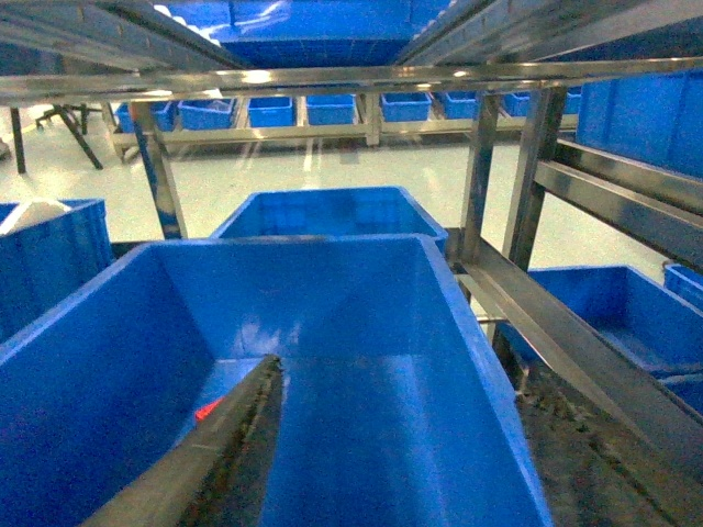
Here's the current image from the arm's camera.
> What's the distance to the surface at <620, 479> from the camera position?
About 6.8 centimeters
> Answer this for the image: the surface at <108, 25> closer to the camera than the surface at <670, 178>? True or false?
True
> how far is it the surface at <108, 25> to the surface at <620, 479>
About 28.0 centimeters
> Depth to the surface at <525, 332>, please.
About 70.2 centimeters
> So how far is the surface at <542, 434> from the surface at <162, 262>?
About 53.9 centimeters
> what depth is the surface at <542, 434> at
About 8.9 centimeters
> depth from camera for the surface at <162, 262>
About 54.5 centimeters
